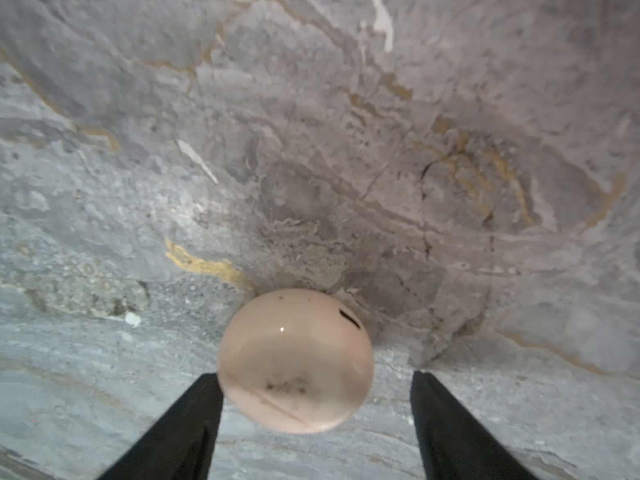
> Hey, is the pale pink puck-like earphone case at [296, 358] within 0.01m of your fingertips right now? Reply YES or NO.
NO
